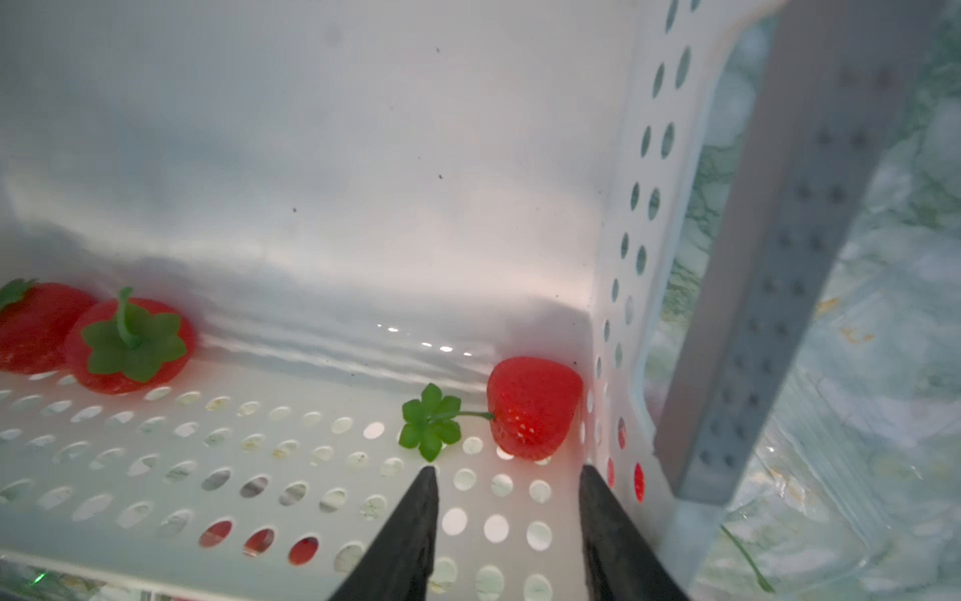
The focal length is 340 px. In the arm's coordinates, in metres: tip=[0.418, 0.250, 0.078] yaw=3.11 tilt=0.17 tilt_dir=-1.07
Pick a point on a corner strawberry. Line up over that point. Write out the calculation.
Corner strawberry: pixel (536, 405)
Going straight down, the gripper lands at: (504, 391)
Gap right in the image ≈ 0.013 m
Gap up in the image ≈ -0.004 m
Image right, in the arm's axes = (cos(yaw), sin(yaw)) = (cos(3.11), sin(3.11)) = (-1.000, 0.032)
Image up, in the arm's axes = (-sin(yaw), cos(yaw)) = (-0.032, -1.000)
Move = gap right · image right + gap up · image up = 0.013 · (-1.000, 0.032) + (-0.004) · (-0.032, -1.000) = (-0.013, 0.004) m
Goal = tip + move = (0.418, 0.250) + (-0.013, 0.004) = (0.405, 0.254) m
Length of the move = √((-0.013)² + 0.004²) = 0.014 m
Lined up before the move (within 0.02 m)? 0.014 < 0.02, so yes
